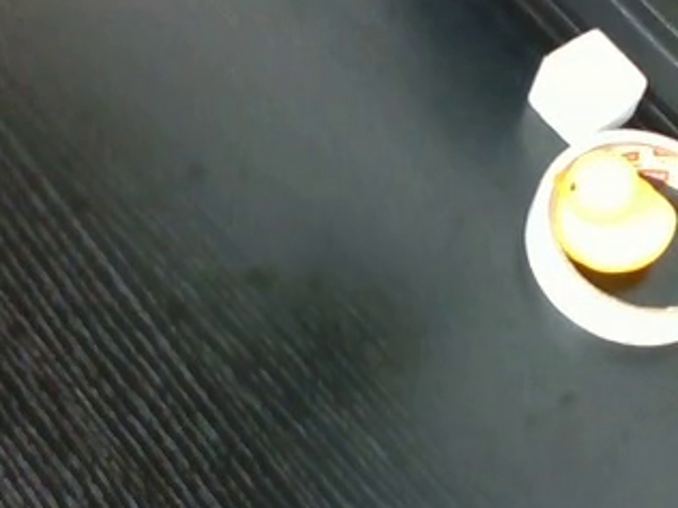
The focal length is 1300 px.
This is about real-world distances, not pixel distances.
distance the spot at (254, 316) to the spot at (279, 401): 4 cm.
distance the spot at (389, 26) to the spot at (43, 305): 20 cm.
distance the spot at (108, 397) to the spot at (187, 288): 5 cm.
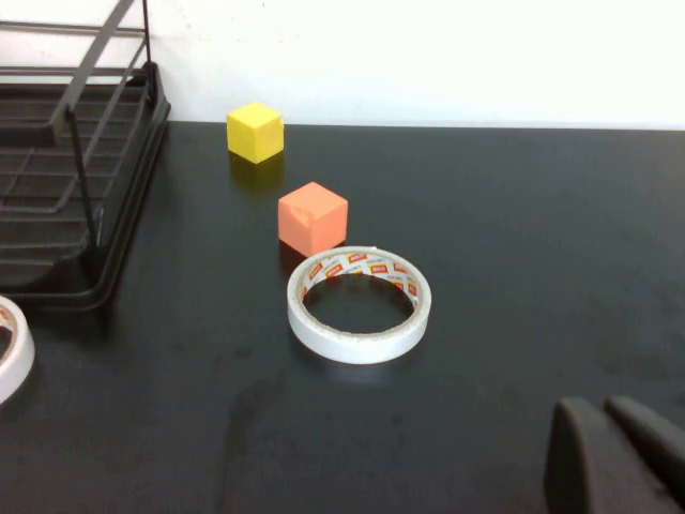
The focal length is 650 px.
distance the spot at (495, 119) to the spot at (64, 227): 45 cm.
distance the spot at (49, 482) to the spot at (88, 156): 21 cm.
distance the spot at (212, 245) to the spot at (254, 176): 10 cm.
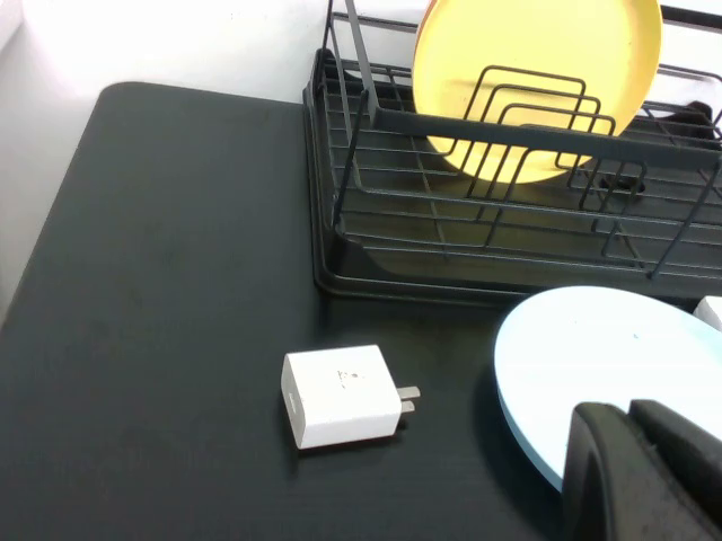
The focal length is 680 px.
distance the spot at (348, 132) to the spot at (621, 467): 46 cm.
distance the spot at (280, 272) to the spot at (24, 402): 18 cm.
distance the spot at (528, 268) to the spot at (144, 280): 26 cm.
